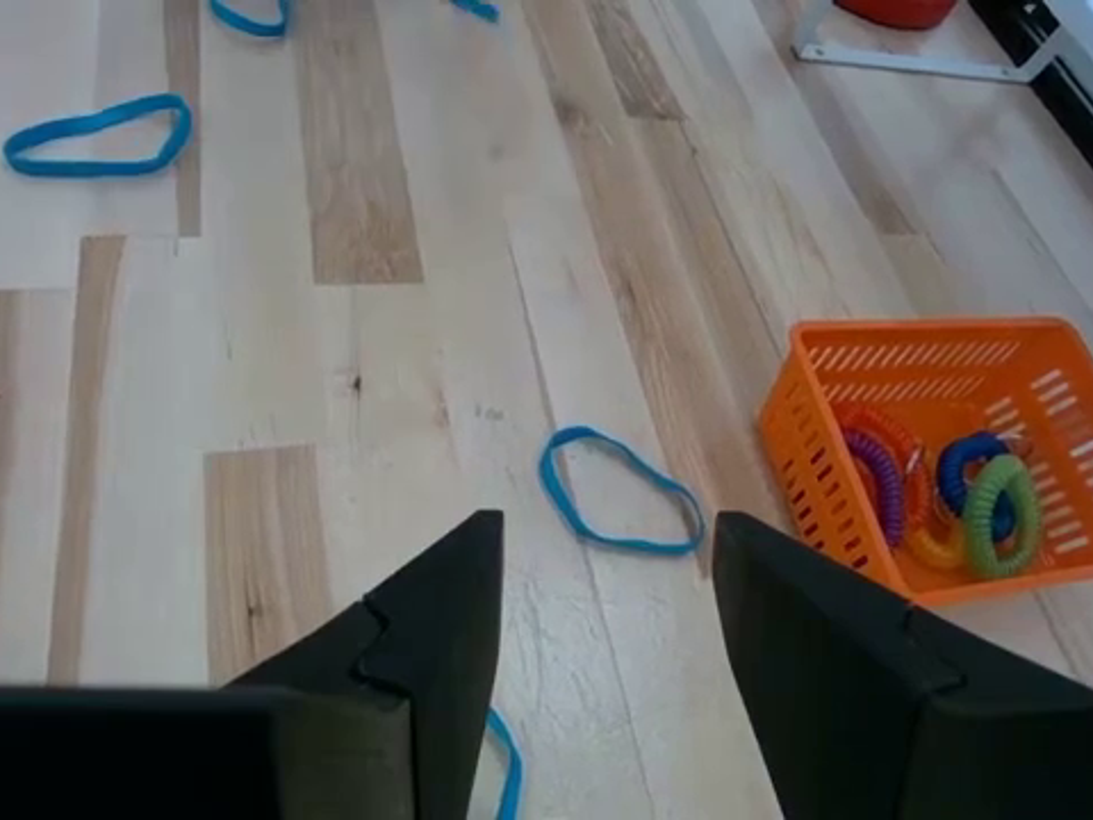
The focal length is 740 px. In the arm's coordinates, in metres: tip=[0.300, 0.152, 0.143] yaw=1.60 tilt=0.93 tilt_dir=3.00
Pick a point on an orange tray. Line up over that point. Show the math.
Orange tray: pixel (973, 456)
Going straight down, the gripper lands at: (462, 721)
Offset right in the picture ≈ 0.216 m
Offset up in the picture ≈ 0.114 m
Picture right, in the arm's axes = (cos(yaw), sin(yaw)) = (cos(1.60), sin(1.60)) = (-0.029, 1.000)
Picture up, in the arm's axes = (-sin(yaw), cos(yaw)) = (-1.000, -0.029)
Move = offset right × picture right + offset up × picture up = 0.216 × (-0.029, 1.000) + 0.114 × (-1.000, -0.029) = (-0.120, 0.213) m
Goal = tip + move = (0.300, 0.152) + (-0.120, 0.213) = (0.180, 0.365) m
Length of the move = √((-0.120)² + 0.213²) = 0.244 m
Lined up before moving (within 0.02 m)? 0.244 ≥ 0.02, so no
